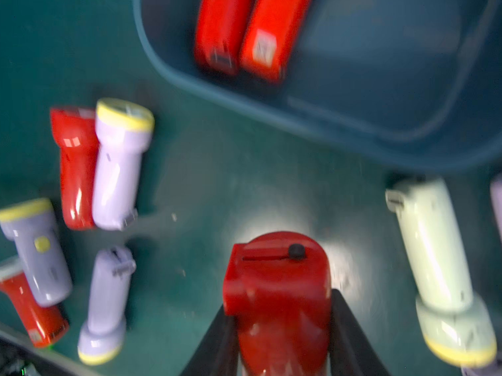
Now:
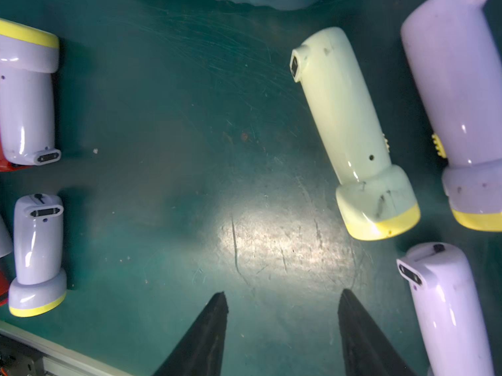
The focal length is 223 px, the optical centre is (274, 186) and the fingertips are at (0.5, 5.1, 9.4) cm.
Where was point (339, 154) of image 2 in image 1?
[430, 283]
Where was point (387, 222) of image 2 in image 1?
[473, 352]
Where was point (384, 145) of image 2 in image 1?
[469, 281]
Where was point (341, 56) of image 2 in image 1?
[445, 211]
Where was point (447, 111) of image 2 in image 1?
out of view
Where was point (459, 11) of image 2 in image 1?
out of view
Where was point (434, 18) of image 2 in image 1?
out of view
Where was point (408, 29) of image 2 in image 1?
out of view
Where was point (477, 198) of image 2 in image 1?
out of view
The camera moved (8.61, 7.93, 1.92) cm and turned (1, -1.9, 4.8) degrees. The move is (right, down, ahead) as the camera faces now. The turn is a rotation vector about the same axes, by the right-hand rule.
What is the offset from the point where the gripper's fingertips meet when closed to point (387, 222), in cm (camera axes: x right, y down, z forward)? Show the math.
In image 1: (473, 352)
Lens distortion: small, but non-square pixels can throw off triangulation
Depth by eye ≈ 12.7 cm
Right of the camera ≈ 6.4 cm
Down from the camera ≈ 1.9 cm
From the fingertips = (right, down, depth) − fingertips = (6.4, 1.9, 12.7) − (0.5, 5.1, 9.4) = (5.9, -3.2, 3.3) cm
Between the fingers? no
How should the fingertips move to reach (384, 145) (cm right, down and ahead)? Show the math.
In image 1: (469, 281)
Lens distortion: small
Corrected for the turn = (469, 281) rotated by (-1, 1.9, -4.8) degrees = (492, 271)
Shift in y = 271 − 145 = 126 px
Pixels from centre = 271 − 186 = 85 px
Depth = (focal length × move down − pixels from centre × move ahead) ÷ shift = (223 × 7.93 − 85 × 1.92) ÷ 126 = (1768.39 − 163.2) ÷ 126 = 1605.19 ÷ 126 = 12.7 cm
Right of the camera ≈ 6.3 cm
Down from the camera ≈ -2.2 cm
From the fingertips = (right, down, depth) − fingertips = (6.3, -2.2, 12.7) − (0.5, 5.1, 9.4) = (5.8, -7.3, 3.3) cm
Between the fingers? no
